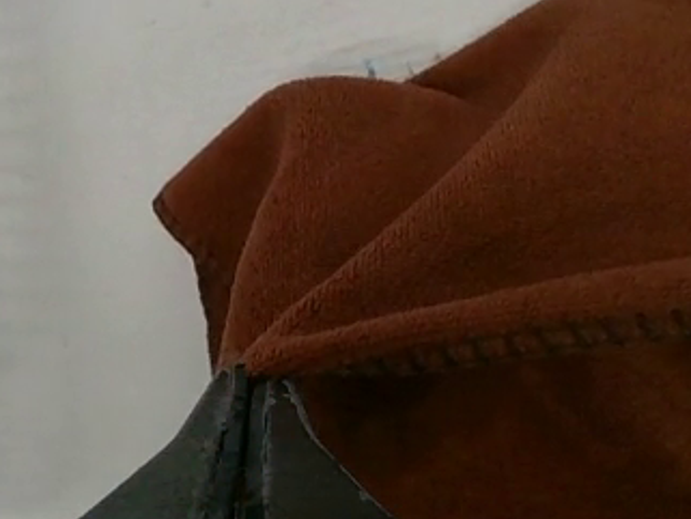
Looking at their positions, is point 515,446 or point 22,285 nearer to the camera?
point 515,446

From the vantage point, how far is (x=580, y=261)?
6.75 inches

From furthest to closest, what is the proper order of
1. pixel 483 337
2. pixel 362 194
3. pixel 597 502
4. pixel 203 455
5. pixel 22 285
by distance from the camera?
pixel 22 285, pixel 597 502, pixel 362 194, pixel 483 337, pixel 203 455

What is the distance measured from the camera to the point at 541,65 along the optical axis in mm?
191

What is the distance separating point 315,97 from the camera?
0.187 m

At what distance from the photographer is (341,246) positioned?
17.2 cm

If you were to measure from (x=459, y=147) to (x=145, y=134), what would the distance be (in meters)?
0.106

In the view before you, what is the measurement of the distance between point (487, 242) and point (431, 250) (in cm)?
1.2

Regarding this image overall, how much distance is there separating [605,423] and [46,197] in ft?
0.586

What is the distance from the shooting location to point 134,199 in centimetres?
25.3

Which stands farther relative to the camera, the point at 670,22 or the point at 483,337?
the point at 670,22

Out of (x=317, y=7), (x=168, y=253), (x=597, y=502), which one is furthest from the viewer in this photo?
(x=168, y=253)

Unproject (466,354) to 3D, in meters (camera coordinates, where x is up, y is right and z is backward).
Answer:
(-0.017, 0.022, -0.156)

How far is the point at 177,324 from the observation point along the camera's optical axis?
0.831ft

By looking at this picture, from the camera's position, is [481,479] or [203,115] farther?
[203,115]

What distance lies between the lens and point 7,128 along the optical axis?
0.265m

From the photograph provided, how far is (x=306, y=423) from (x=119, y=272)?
0.521 feet

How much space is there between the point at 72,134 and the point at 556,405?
0.537ft

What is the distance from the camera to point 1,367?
279 mm

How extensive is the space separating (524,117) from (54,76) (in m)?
0.153

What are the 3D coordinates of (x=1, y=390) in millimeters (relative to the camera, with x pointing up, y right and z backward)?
(-45, -117, -280)

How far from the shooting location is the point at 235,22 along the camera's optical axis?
235 mm

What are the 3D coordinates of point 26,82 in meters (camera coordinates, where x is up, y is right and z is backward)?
(0.056, -0.101, -0.260)
